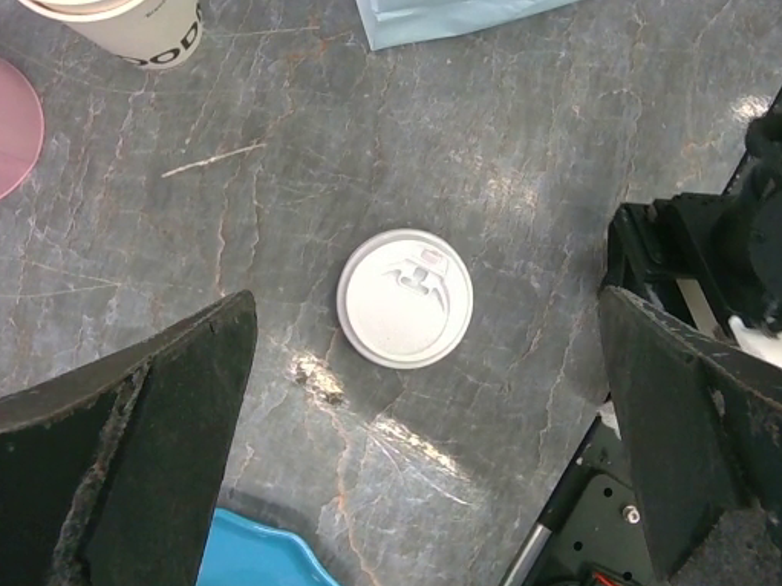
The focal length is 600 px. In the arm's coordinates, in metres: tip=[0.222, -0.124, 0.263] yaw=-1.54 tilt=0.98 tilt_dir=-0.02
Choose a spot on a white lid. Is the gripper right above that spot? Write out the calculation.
White lid: pixel (404, 286)
Where the gripper would land: (401, 295)
Gap right in the picture ≈ 0.002 m
Gap up in the picture ≈ 0.006 m
Picture right, in the arm's axes = (cos(yaw), sin(yaw)) = (cos(-1.54), sin(-1.54)) = (0.031, -1.000)
Picture up, in the arm's axes = (-sin(yaw), cos(yaw)) = (1.000, 0.031)
Move = gap right · picture right + gap up · picture up = 0.002 · (0.031, -1.000) + 0.006 · (1.000, 0.031) = (0.006, -0.002) m
New position = tip + move = (0.222, -0.124) + (0.006, -0.002) = (0.228, -0.126) m
Length of the move = √(0.006² + (-0.002)²) = 0.006 m
Lined up (within 0.02 m)? 0.006 < 0.02, so yes
